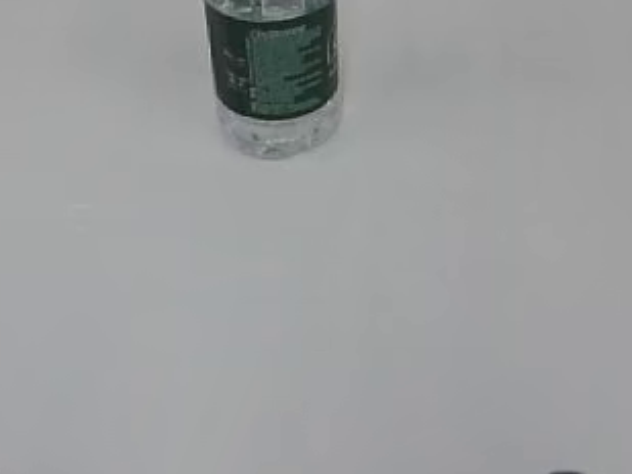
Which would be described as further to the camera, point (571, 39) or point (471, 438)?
point (571, 39)

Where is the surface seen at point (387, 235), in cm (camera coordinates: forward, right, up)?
(44.9, 3.2, 0.0)

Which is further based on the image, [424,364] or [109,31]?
[109,31]

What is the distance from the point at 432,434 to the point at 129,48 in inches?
11.08

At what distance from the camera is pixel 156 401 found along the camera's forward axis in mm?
392

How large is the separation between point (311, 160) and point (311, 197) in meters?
0.025

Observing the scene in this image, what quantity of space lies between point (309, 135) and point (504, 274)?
0.116 meters

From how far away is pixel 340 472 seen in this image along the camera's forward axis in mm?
369

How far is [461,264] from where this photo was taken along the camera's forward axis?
1.433 feet

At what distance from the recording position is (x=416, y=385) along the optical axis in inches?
15.56

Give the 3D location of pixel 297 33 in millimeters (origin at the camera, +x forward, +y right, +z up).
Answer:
(433, -8, 86)

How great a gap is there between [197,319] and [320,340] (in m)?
0.053

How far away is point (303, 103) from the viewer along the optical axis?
461 mm

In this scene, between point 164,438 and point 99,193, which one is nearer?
point 164,438

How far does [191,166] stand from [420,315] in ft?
0.455

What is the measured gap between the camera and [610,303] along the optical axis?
42.0cm

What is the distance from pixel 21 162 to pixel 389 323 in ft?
0.661

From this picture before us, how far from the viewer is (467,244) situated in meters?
0.445

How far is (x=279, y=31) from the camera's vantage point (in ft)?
1.409

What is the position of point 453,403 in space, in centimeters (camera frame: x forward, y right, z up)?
(38.9, 5.3, -6.5)

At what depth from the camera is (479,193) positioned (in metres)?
0.466
